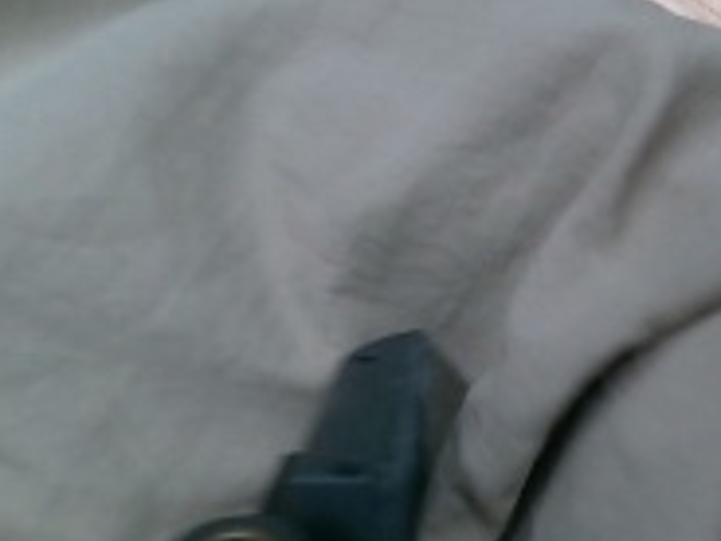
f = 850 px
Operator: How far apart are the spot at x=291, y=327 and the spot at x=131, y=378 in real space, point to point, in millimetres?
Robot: 21
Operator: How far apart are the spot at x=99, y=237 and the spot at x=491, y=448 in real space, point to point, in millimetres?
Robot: 62
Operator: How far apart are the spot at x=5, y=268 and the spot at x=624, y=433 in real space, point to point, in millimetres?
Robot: 84
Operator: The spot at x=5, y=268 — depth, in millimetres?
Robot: 121
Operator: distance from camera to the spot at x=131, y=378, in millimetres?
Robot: 109
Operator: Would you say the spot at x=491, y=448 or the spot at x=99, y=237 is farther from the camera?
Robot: spot at x=99, y=237
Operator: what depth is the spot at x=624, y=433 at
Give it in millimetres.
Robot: 81
